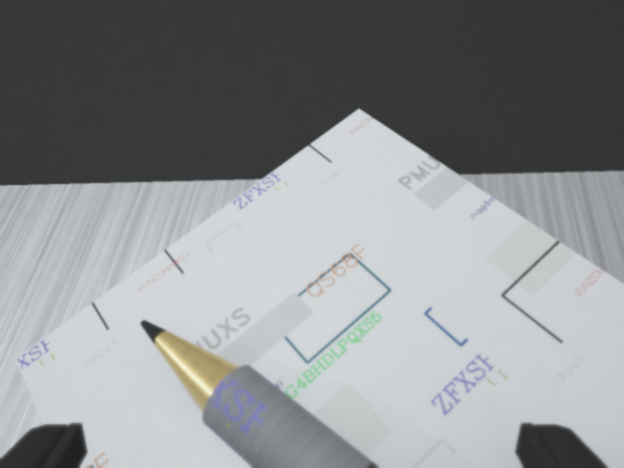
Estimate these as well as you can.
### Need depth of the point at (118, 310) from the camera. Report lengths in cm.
12.8 cm

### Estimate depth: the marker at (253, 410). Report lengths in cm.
9.3 cm

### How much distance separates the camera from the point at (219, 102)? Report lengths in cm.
19.2 cm

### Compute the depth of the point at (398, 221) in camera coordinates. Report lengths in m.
0.129 m

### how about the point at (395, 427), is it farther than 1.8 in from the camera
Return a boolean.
true

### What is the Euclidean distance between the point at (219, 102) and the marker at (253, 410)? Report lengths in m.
0.134 m

